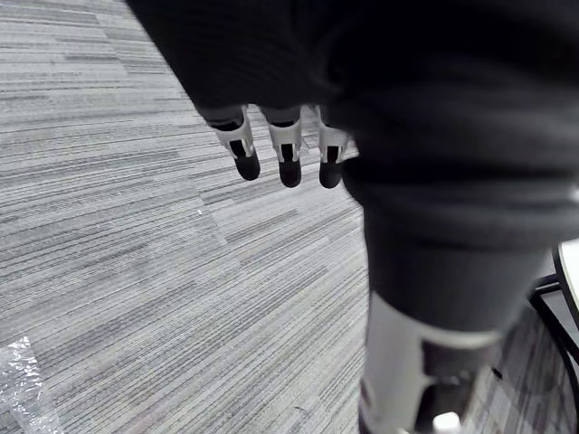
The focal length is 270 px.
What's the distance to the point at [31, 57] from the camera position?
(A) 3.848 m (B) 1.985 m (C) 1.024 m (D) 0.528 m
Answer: (D) 0.528 m
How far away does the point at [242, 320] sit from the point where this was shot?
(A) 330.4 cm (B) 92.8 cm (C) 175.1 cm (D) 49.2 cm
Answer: (D) 49.2 cm
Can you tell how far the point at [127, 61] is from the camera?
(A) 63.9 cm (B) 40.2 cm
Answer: (A) 63.9 cm
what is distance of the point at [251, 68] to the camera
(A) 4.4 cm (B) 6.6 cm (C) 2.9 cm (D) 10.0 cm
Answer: (B) 6.6 cm
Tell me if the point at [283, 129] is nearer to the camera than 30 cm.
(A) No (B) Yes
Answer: (B) Yes
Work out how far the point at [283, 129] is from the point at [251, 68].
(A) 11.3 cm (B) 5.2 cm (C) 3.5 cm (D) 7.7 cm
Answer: (D) 7.7 cm
